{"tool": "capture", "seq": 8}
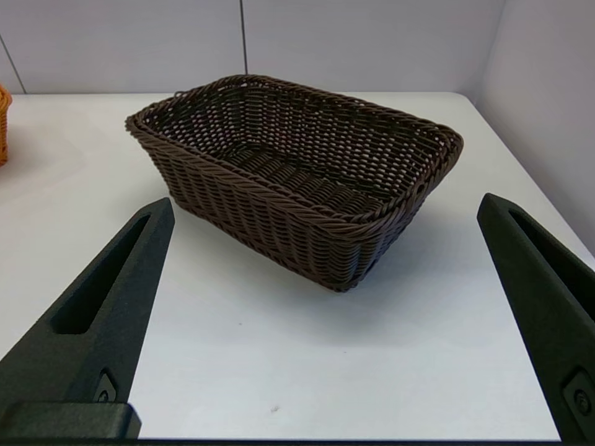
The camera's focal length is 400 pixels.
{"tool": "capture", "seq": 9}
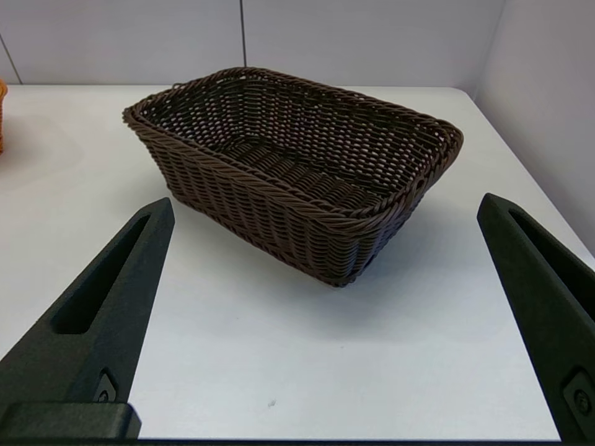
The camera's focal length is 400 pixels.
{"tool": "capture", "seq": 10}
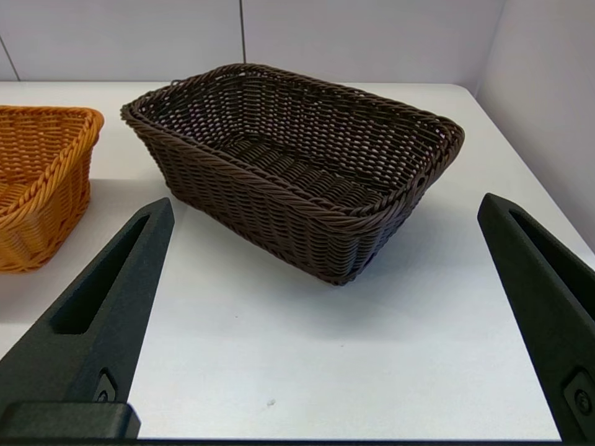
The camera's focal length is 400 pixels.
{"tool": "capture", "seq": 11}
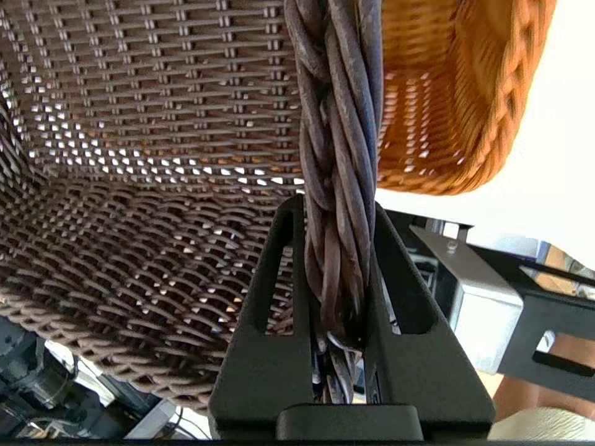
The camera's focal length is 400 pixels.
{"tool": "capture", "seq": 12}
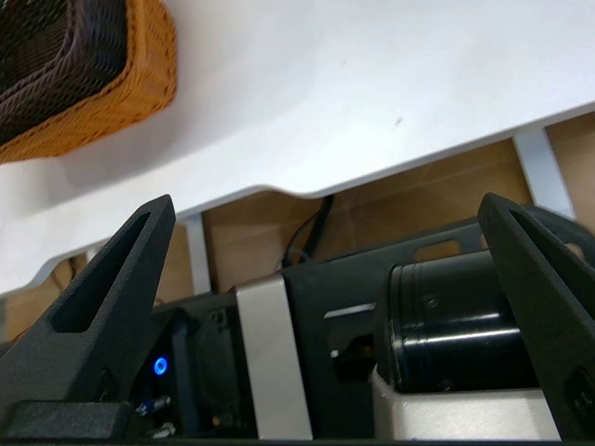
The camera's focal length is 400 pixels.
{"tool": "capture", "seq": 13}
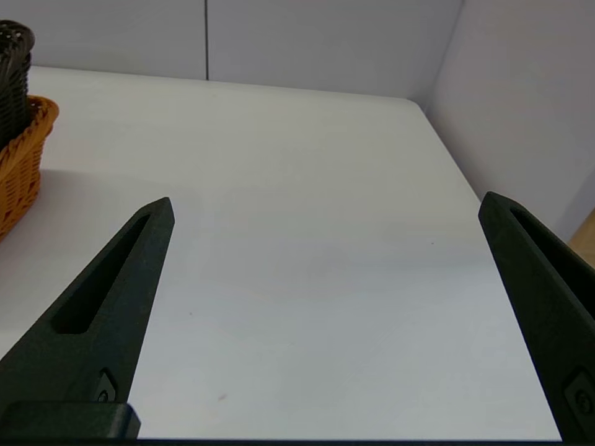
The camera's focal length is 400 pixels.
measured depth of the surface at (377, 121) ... 25.9 inches
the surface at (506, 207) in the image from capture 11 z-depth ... 13.5 inches
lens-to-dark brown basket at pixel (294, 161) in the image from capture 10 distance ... 19.0 inches
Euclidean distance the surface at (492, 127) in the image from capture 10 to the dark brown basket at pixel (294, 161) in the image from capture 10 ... 12.1 inches
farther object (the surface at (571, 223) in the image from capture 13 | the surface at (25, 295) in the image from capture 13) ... the surface at (571, 223) in the image from capture 13
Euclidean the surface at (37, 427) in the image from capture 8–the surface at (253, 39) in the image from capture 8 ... 26.9 inches
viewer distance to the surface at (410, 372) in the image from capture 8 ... 11.3 inches
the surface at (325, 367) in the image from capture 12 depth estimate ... 12.6 inches
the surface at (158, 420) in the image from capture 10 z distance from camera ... 10.0 inches
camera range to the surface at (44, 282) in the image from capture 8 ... 14.1 inches
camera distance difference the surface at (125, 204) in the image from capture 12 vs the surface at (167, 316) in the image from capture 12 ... 2.6 inches
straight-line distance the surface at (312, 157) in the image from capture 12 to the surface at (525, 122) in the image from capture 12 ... 6.8 inches
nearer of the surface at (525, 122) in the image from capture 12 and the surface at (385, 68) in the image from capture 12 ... the surface at (525, 122) in the image from capture 12
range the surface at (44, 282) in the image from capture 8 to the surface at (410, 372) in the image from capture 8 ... 12.8 inches
